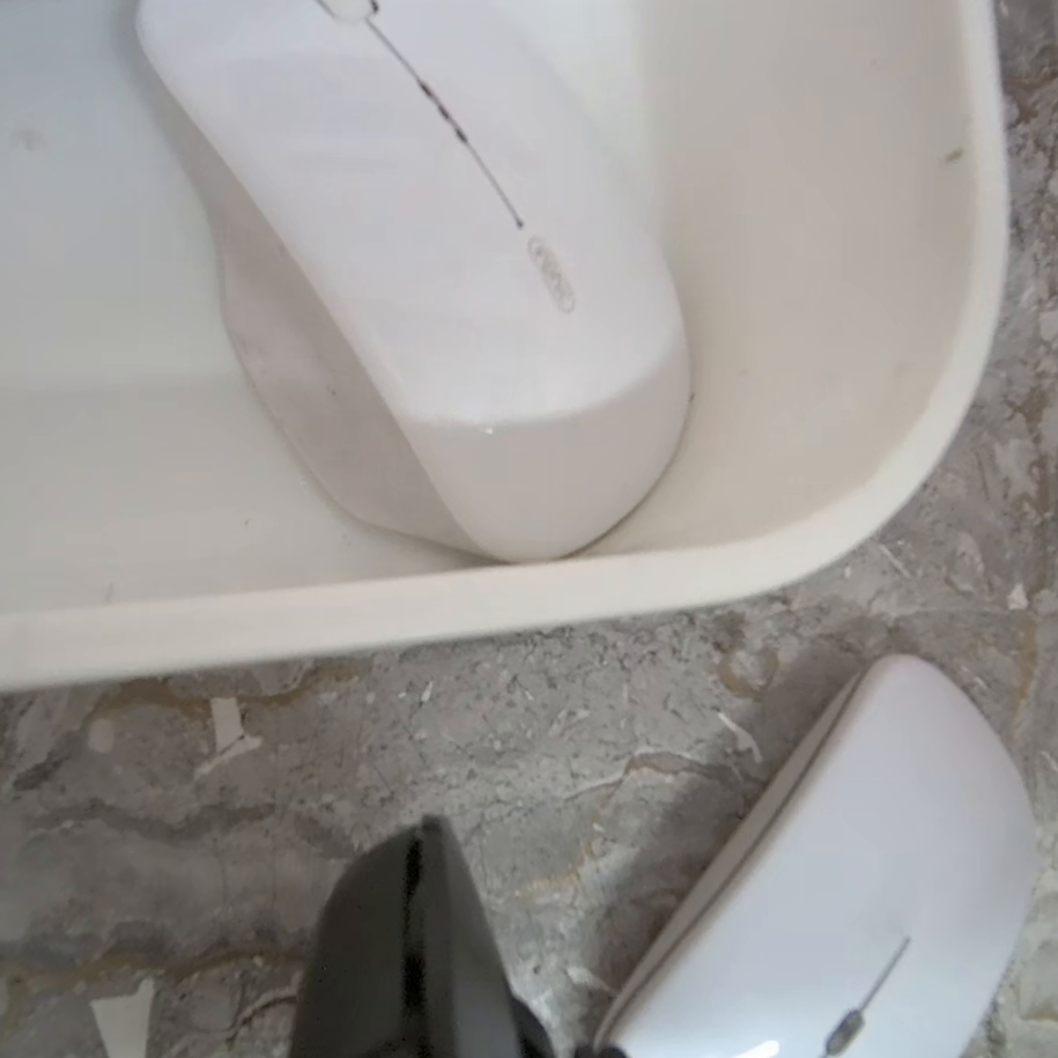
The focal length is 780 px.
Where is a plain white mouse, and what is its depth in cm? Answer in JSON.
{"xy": [452, 306], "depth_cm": 11.0}
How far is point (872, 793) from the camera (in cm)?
14.3
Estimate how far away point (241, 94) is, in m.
0.107
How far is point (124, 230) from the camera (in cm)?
12.6
